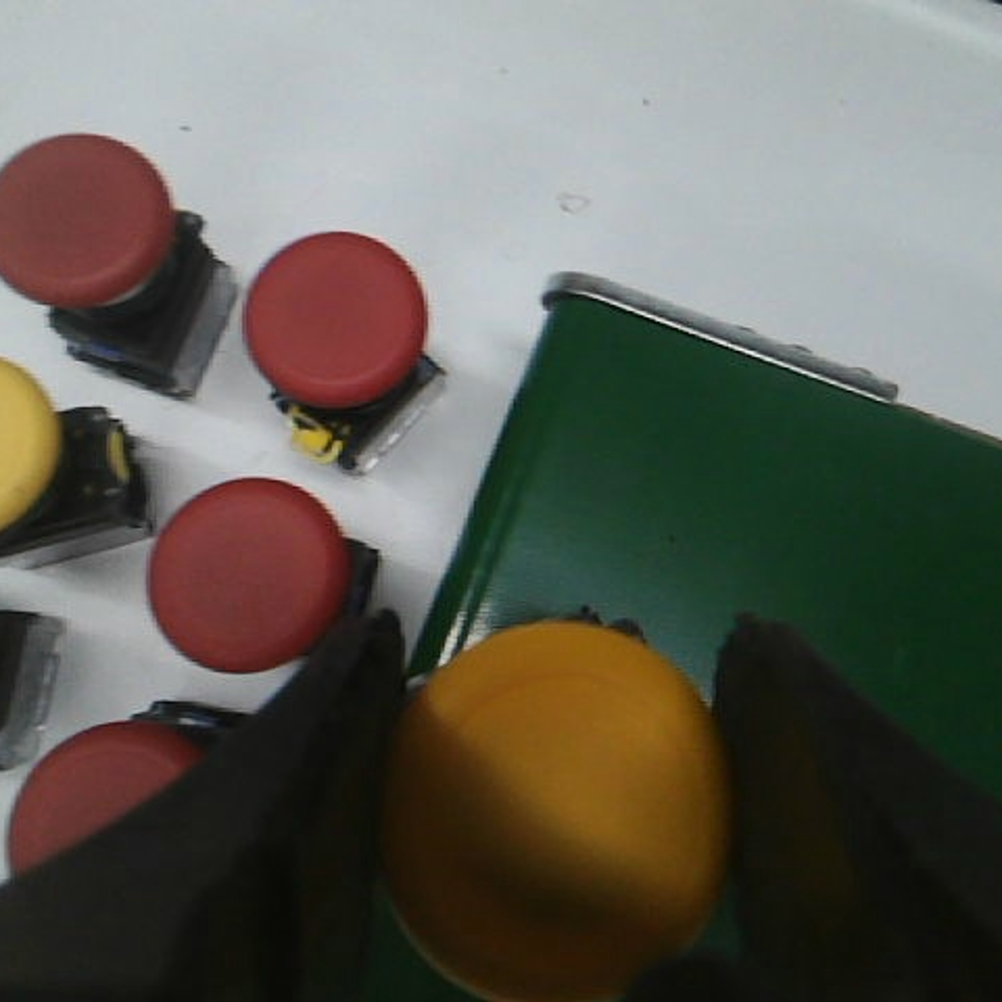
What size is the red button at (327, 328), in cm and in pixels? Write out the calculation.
True size ~ 3.8 cm
Opposite edges: (274, 382), (400, 257)
Size in the image = sqrt((400 - 274)**2 + (382 - 257)**2) = 177 px
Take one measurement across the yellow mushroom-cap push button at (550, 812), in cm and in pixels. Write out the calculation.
True size ~ 3.8 cm
Opposite edges: (385, 812), (727, 812)
Size in the image = 727 - 385 = 342 px
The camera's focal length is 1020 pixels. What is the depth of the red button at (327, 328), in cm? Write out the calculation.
Distance from the camera = focal length * true size / size in the image = 1020 * 3.8 / 177 = 21.9 cm
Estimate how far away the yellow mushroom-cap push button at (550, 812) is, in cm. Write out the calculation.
Distance from the camera = focal length * true size / size in the image = 1020 * 3.8 / 342 = 11.3 cm
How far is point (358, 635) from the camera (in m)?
0.117
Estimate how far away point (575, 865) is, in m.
0.107
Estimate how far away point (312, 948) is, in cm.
8.7
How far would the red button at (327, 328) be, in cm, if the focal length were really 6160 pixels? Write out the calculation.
Distance from the camera = focal length * true size / size in the image = 6160 * 3.8 / 177 = 132.2 cm
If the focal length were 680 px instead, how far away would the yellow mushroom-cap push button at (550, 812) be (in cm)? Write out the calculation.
Distance from the camera = focal length * true size / size in the image = 680 * 3.8 / 342 = 7.6 cm
